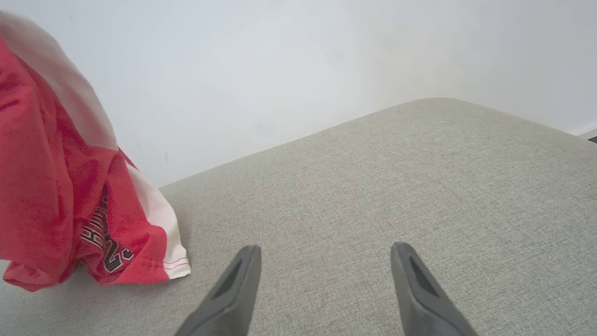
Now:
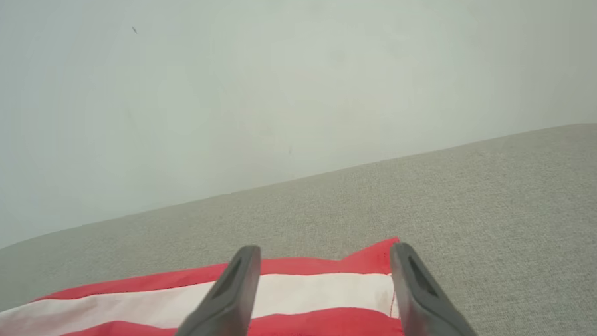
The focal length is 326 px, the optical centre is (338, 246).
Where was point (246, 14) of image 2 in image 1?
[87, 26]
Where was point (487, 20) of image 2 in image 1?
[324, 18]
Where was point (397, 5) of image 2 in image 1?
[239, 8]
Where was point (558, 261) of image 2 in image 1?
[368, 203]
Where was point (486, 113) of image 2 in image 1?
[342, 101]
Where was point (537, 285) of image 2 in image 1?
[349, 223]
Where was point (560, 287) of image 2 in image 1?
[366, 221]
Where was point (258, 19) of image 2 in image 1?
[101, 30]
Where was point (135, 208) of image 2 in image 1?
hidden
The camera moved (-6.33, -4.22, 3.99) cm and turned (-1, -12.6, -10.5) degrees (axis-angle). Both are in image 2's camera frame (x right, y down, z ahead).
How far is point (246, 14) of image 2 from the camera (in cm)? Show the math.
In image 1: (87, 26)
Lens distortion: too large to triangulate
Estimated depth ≈ 51.6 cm
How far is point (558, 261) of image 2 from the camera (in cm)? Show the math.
In image 1: (368, 203)
Lens distortion: small
Corrected for the turn = (368, 203) rotated by (1, 12.6, 10.5) degrees = (451, 208)
Shift in x = 451 − 558 = -107 px
Pixels from centre = 451 − 338 = 113 px
Depth = (focal length × move right − pixels from centre × move ahead) ÷ shift = (326 × (-6.33) − 113 × 3.99) ÷ (-107) = (-2063.58 − 450.87) ÷ (-107) = -2514.45 ÷ (-107) = 23.5 cm
